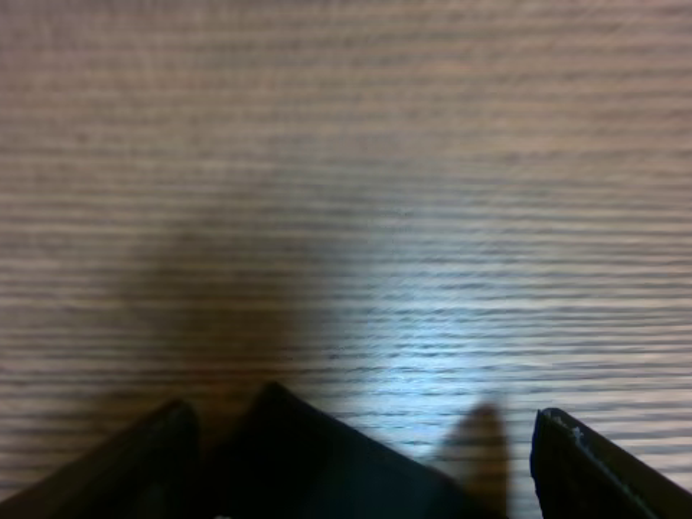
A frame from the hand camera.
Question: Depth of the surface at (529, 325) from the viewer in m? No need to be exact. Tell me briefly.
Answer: About 0.11 meters.

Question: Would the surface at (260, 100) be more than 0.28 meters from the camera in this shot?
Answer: No

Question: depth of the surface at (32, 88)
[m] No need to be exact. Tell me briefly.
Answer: About 0.12 meters from the camera.

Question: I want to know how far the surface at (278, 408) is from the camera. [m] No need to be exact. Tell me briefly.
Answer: Roughly 0.11 meters.

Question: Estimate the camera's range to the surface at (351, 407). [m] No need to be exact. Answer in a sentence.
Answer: That's 0.11 meters.

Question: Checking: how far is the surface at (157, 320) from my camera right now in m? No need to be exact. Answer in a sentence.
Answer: It's roughly 0.11 meters from the lens.

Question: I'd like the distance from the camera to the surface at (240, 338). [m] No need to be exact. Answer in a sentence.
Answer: The depth is 0.11 meters.

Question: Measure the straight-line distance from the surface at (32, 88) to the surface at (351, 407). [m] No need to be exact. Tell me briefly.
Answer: Looks like 0.11 meters.

